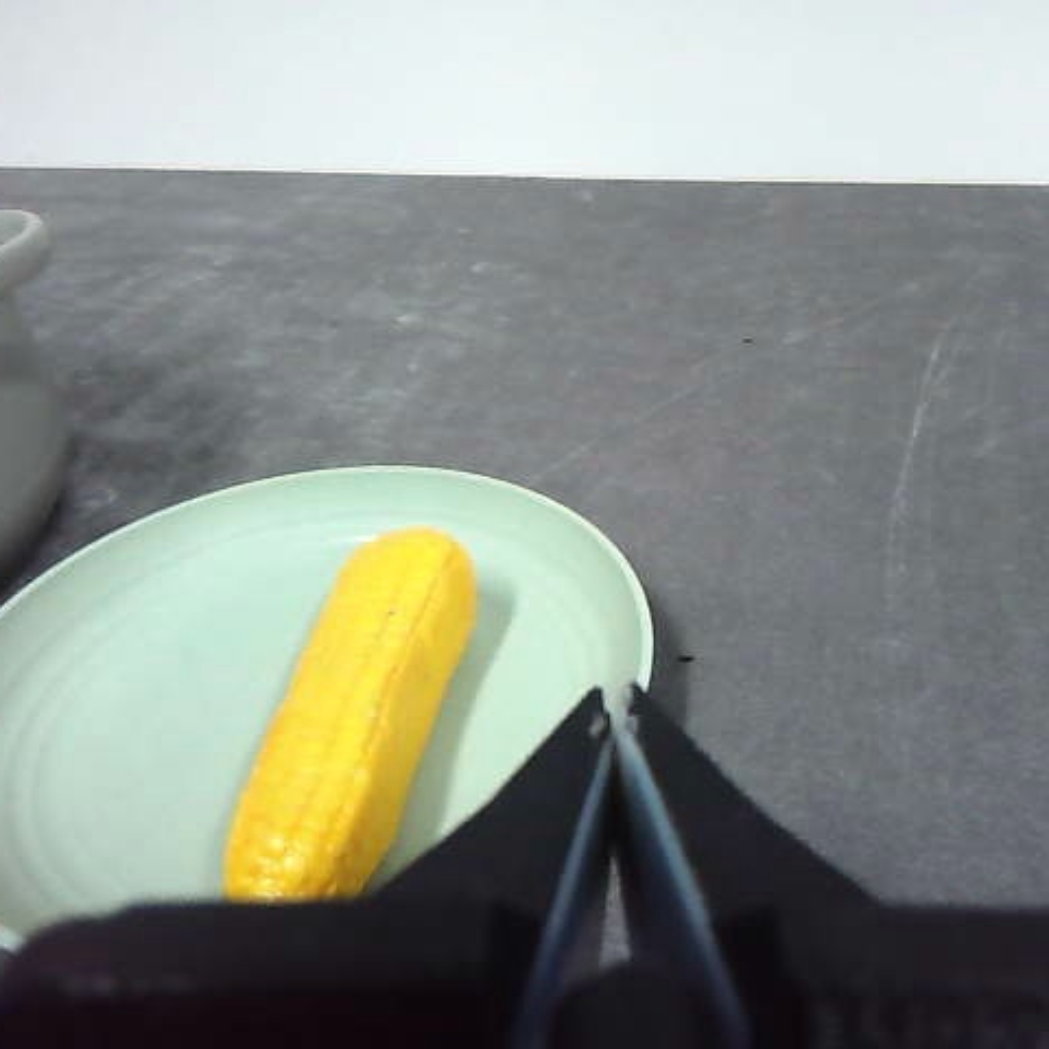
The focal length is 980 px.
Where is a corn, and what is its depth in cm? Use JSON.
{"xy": [320, 809], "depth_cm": 22.2}
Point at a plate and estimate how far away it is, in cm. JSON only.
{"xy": [81, 748], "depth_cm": 28.2}
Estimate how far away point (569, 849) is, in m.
0.088
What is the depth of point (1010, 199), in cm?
68.1
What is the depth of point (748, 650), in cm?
31.5
